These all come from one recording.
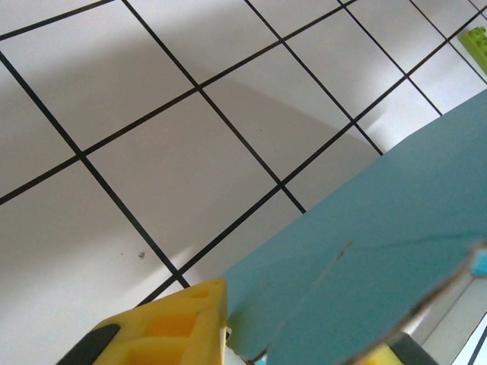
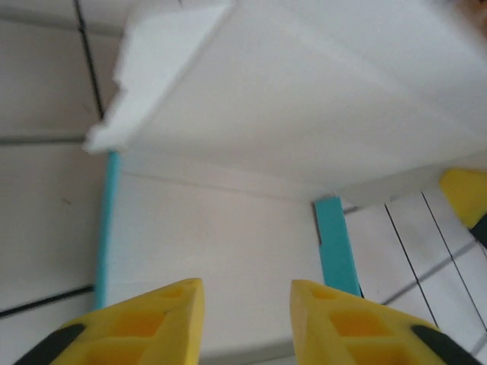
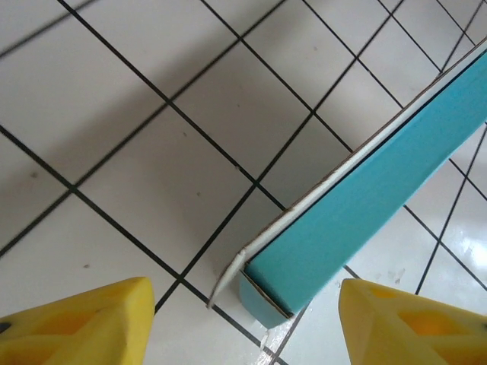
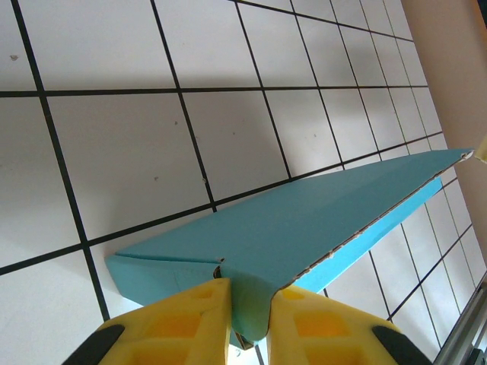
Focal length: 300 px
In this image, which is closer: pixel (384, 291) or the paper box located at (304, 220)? the paper box located at (304, 220)
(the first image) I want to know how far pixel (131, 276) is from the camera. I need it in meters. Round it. 0.18 meters
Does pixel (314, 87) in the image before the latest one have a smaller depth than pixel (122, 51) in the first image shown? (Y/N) N
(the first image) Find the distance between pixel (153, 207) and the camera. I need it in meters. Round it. 0.20 meters
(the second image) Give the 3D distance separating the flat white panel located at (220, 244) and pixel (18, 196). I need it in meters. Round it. 0.14 meters
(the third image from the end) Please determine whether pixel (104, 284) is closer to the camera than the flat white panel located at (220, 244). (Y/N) Y
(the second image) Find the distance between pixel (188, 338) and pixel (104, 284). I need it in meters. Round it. 0.13 meters
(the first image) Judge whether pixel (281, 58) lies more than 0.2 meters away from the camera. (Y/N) Y
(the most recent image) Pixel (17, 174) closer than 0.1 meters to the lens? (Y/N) N
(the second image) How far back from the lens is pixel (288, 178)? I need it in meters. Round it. 0.28 meters
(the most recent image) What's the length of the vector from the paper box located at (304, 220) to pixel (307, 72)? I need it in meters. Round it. 0.29 meters
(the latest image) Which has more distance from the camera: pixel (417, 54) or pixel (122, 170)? pixel (417, 54)
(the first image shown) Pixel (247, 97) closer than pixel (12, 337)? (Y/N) N
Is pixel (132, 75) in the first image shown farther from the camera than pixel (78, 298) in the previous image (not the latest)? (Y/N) Y
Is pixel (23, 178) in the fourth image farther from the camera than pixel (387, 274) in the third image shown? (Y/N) N
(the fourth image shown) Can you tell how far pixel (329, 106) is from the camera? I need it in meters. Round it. 0.38 meters
